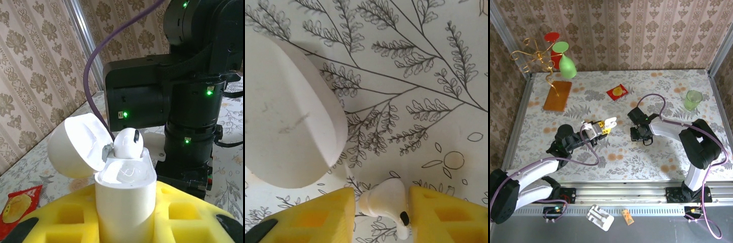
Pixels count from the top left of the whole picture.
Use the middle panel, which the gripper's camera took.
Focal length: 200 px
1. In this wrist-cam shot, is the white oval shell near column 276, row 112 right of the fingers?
no
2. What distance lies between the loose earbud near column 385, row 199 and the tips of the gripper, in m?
0.008 meters
